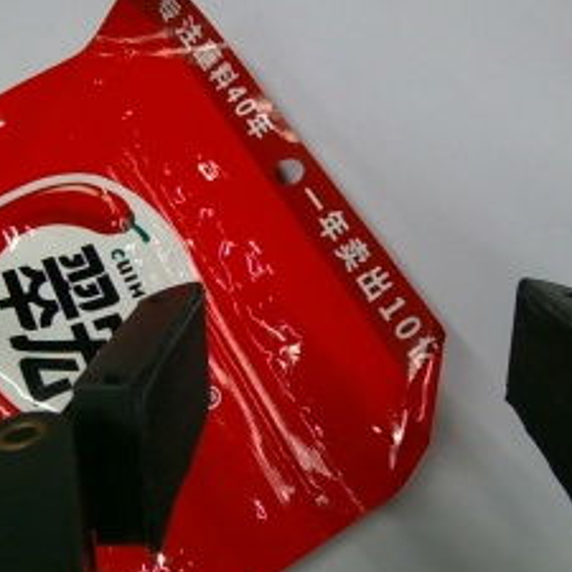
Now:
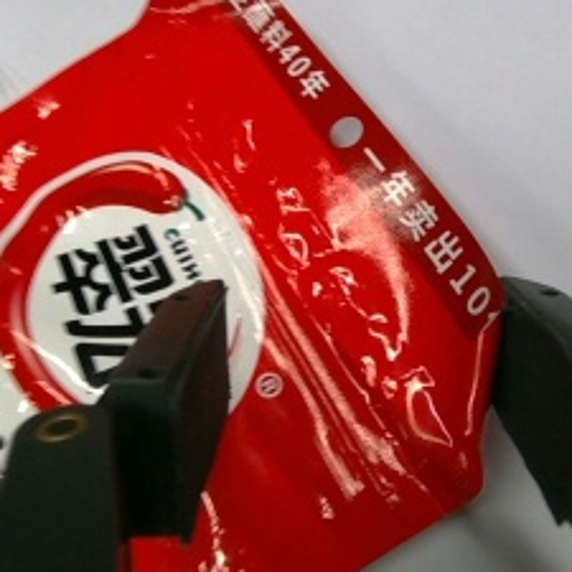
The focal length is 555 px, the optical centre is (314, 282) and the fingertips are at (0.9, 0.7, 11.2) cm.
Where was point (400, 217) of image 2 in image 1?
[335, 250]
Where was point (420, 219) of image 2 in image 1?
[353, 254]
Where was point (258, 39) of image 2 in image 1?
[206, 77]
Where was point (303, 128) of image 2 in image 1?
[249, 164]
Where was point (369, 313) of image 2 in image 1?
[303, 334]
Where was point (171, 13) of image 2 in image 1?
[122, 43]
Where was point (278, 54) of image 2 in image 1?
[226, 93]
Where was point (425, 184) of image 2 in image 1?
[359, 224]
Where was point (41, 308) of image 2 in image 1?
out of view
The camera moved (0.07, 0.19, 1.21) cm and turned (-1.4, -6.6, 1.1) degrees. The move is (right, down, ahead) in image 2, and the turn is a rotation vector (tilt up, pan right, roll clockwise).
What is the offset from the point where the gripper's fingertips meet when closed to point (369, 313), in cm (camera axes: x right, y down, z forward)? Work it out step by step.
In image 1: (303, 334)
Lens distortion: small
With the camera's turn undone = (303, 334) rotated by (1.4, 6.6, -1.1) degrees = (368, 320)
Parallax in y = 320 - 313 = 7 px, too small to triangulate
Depth by eye ~ 11.9 cm
Right of the camera = (x - centre x) * depth / focal length = (369 - 314) * 11.9 / 555 = 1.2 cm
Down from the camera = (y - centre y) * depth / focal length = (313 - 282) * 11.9 / 555 = 0.7 cm
Offset = (right, down, depth) - fingertips = (1.2, 0.7, 11.9) - (0.9, 0.7, 11.2) = (0.3, 0.0, 0.7) cm
Between the fingers? maybe
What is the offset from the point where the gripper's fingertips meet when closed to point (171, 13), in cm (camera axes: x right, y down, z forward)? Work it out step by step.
In image 1: (122, 43)
Lens distortion: small
With the camera's turn undone = (122, 43) rotated by (1.4, 6.6, -1.1) degrees = (185, 38)
Parallax in y = 38 - 13 = 25 px
Pixels from centre = 38 - 282 = -244 px
Depth = (focal length * move down - pixels from centre * move ahead) / parallax = (555 * 0.19 - (-244) * 1.21) / 25 = (105.45 - (-295.24)) / 25 = 400.69 / 25 = 16.0 cm
Right of the camera = (x - centre x) * depth / focal length = (171 - 314) * 16.0 / 555 = -4.1 cm
Down from the camera = (y - centre y) * depth / focal length = (13 - 282) * 16.0 / 555 = -7.8 cm
Offset = (right, down, depth) - fingertips = (-4.1, -7.8, 16.0) - (0.9, 0.7, 11.2) = (-5.0, -8.5, 4.8) cm
Between the fingers? no
